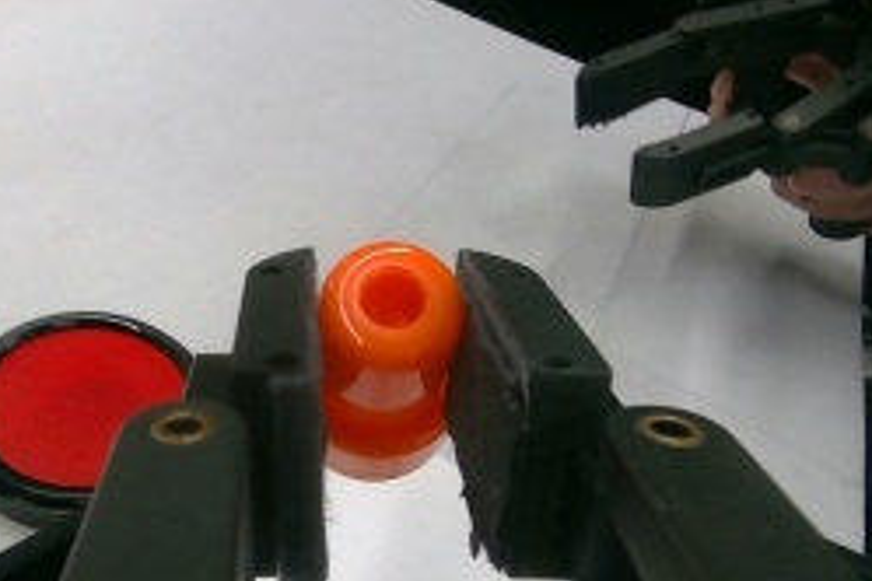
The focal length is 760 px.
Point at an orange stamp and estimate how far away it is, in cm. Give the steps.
Position in the image: (390, 355)
Edges: (392, 243), (392, 477)
Size in the image = 477 − 243 = 234 px
Real size ≈ 3.4 cm
Distance from the camera = focal length × real size ÷ size in the image = 760 × 3.4 ÷ 234 = 11.0 cm
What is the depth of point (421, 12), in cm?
46.0
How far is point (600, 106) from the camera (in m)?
0.282
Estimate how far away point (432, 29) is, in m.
0.446
